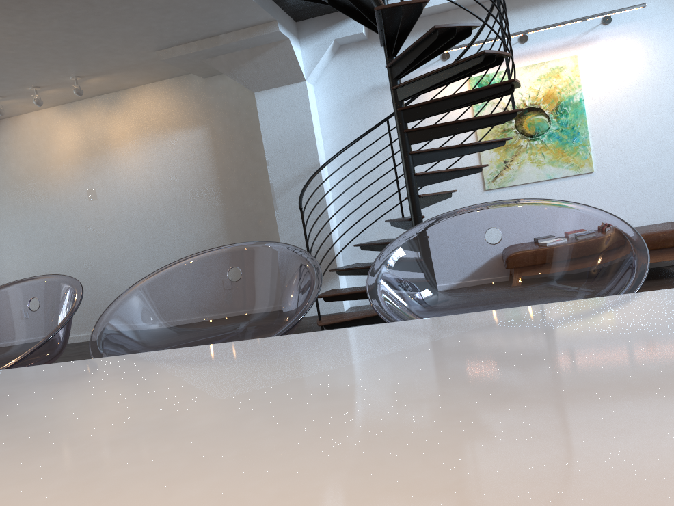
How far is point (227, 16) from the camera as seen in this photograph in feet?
18.0

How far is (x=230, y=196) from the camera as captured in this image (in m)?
7.18

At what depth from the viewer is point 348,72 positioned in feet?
22.0

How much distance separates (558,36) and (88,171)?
18.6 feet

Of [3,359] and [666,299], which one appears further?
[3,359]

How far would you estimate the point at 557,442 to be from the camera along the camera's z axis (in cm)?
42

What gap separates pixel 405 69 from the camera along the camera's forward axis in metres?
4.97

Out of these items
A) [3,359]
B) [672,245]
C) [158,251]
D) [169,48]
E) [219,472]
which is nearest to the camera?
[219,472]

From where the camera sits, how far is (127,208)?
24.6 feet

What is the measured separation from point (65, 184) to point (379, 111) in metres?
4.09

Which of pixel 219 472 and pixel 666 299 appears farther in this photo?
pixel 666 299

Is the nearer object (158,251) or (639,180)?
(639,180)

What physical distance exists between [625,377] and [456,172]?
514 cm

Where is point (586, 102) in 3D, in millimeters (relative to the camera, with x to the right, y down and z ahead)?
(2543, -1532, 6187)

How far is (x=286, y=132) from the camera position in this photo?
6633mm

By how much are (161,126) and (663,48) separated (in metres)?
5.51

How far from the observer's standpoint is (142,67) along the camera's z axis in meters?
6.58

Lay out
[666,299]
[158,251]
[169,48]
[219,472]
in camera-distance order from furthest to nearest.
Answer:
1. [158,251]
2. [169,48]
3. [666,299]
4. [219,472]

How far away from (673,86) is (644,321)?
630 cm

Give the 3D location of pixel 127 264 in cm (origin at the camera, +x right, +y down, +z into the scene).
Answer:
(-262, 15, 758)

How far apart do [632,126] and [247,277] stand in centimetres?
573

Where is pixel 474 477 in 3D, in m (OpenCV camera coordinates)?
(0.09, 0.14, 0.39)

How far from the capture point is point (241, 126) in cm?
706
